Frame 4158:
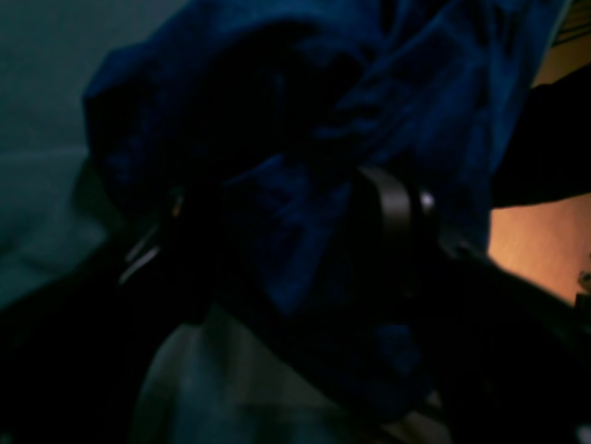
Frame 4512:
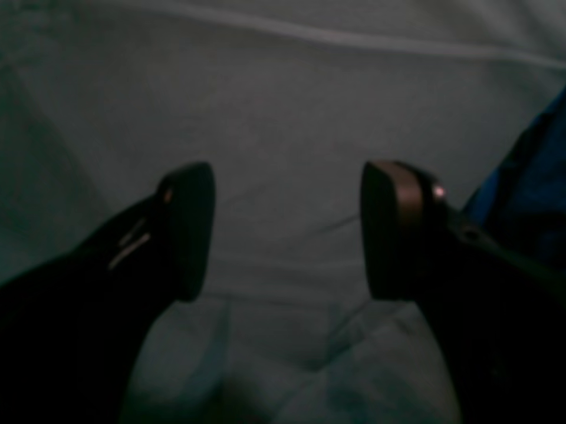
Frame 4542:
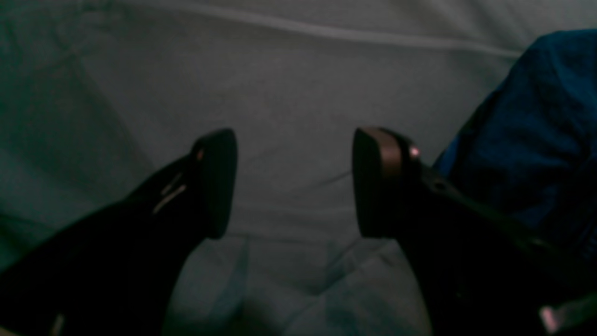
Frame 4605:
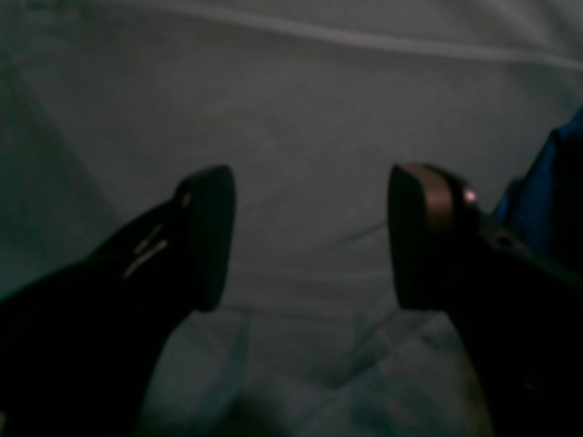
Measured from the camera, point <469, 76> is 20 cm away.
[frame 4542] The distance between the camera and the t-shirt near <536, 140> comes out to 17 cm.
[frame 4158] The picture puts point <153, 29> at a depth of 15 cm.
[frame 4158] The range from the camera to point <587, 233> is 172 cm.
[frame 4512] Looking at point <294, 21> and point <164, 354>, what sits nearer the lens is point <164, 354>.
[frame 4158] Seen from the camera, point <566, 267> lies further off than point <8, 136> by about 148 cm.
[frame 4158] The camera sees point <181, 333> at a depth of 14 cm.
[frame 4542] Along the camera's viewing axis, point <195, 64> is 18 cm out.
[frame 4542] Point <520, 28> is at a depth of 23 cm.
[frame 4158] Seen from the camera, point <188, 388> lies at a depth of 14 cm.
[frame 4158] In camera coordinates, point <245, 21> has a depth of 11 cm.
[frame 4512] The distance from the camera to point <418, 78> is 20 cm.
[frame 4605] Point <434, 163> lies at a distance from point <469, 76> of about 6 cm.
